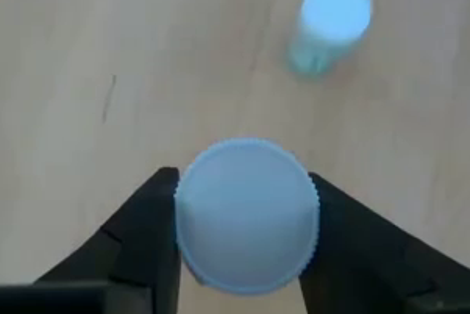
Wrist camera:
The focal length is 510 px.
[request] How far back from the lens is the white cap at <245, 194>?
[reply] 8.8 cm
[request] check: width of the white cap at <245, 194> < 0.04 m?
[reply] yes
